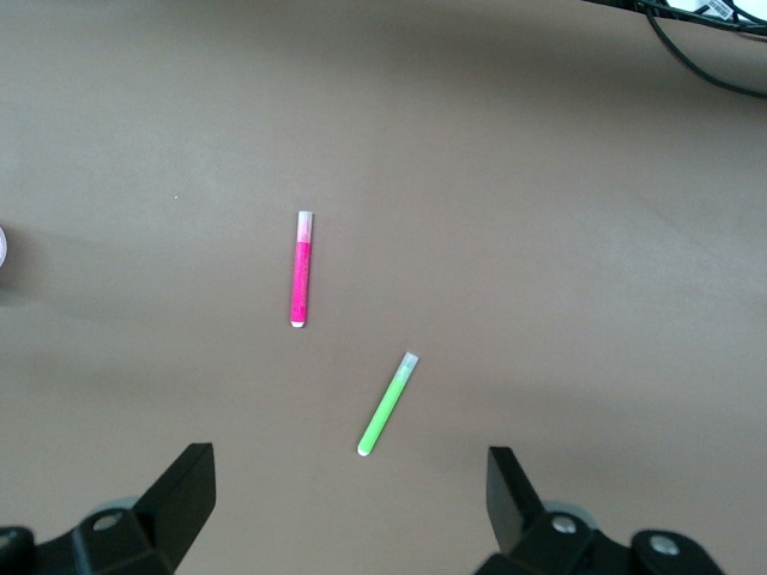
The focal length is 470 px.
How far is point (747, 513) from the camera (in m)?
0.549
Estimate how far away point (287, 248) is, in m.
0.538
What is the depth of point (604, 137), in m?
0.530
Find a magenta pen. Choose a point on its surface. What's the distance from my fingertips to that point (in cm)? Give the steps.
Where the fingertips would meet: pixel (356, 458), depth ≈ 16.4 cm
Magenta pen: pixel (305, 216), depth ≈ 53.1 cm
Ahead = object depth − fingertip depth = 53.1 − 16.4 = 36.7 cm
Right of the fingertips ≈ -8.2 cm
Down from the fingertips ≈ -14.4 cm
Straight-line distance = √(ahead² + right² + down²) = √(36.7² + (-8.2)² + (-14.4)²) = 40.3 cm
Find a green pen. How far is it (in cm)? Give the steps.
Location: (405, 368)
Opposite edges: (361, 455), (412, 355)
Size in the image = √((412 − 361)² + (455 − 355)²) = 112 px
Physical size ≈ 13.4 cm
Depth = focal length × physical size ÷ size in the image = 470 × 13.4 ÷ 112 = 56.2 cm
